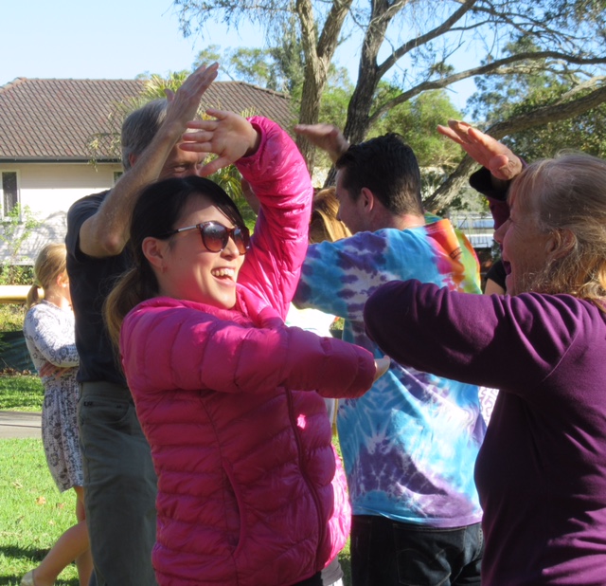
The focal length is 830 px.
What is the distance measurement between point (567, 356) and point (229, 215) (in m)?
0.96

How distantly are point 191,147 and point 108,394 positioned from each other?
130 centimetres

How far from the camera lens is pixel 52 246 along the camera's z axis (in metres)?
5.28

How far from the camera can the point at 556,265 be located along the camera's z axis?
1.80 metres

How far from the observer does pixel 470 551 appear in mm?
2602

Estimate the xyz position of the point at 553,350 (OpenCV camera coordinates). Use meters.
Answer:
(0.50, 0.11, 1.64)

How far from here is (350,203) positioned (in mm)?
2850

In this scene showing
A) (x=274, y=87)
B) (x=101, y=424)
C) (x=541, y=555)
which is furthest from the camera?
(x=274, y=87)

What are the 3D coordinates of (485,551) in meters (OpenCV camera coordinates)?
(0.41, 0.58, 1.87)

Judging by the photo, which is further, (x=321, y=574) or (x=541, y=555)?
(x=321, y=574)

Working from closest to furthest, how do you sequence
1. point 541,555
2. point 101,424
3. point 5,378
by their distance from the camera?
point 541,555 < point 101,424 < point 5,378

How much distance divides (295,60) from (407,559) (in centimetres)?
1457

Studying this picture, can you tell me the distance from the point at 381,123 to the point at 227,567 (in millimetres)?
20680

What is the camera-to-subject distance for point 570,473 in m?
1.71

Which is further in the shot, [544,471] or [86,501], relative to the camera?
[86,501]

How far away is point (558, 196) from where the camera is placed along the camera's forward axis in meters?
1.83

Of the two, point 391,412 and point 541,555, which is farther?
point 391,412

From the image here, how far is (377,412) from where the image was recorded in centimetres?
260

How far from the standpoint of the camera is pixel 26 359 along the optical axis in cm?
1708

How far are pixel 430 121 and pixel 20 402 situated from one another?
14194 millimetres

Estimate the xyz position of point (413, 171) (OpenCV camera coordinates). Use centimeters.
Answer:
(38, -42, 284)

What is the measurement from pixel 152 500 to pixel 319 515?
1.20m

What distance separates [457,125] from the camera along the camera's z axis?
2.74m
